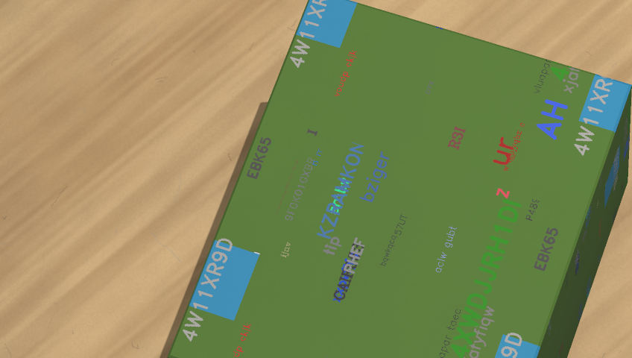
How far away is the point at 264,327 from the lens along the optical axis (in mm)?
738

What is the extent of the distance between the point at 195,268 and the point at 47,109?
8.5cm

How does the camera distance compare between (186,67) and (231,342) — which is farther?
(186,67)

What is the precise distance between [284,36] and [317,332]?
17.2 cm

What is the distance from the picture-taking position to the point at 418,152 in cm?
75.1

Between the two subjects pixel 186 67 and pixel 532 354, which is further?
pixel 186 67

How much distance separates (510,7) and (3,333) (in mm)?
220

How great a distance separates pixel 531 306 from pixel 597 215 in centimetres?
5.6

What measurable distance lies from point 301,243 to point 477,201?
2.24 inches

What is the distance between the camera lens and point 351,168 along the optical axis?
75.2cm

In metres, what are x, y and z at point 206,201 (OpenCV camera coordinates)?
(-0.040, 0.008, 0.858)

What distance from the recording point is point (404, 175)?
749mm

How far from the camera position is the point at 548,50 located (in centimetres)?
86.2

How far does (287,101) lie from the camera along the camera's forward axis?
2.500 ft

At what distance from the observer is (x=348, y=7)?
0.77 m

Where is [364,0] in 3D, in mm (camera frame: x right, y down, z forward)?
(18, -66, 877)

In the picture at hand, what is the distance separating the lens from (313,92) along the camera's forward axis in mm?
762

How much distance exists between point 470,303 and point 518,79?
0.08 metres

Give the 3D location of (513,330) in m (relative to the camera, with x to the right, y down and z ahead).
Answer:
(0.061, 0.047, 0.729)

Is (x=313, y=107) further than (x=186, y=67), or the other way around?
(x=186, y=67)

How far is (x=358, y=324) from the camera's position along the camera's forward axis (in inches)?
28.94
